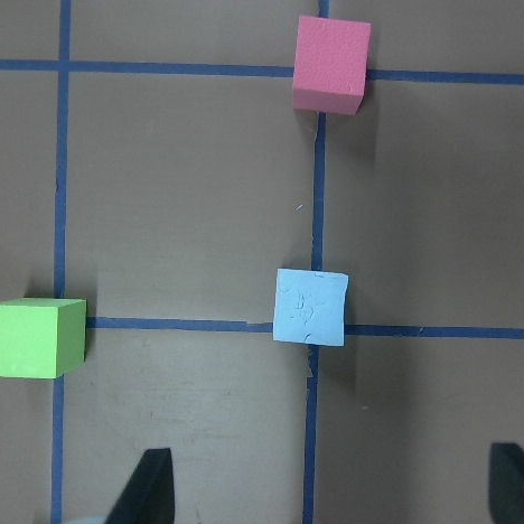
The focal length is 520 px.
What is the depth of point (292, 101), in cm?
45.8
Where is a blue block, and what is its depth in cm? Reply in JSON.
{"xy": [310, 296], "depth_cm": 42.8}
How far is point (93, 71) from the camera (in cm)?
47.8
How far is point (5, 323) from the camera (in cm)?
41.6
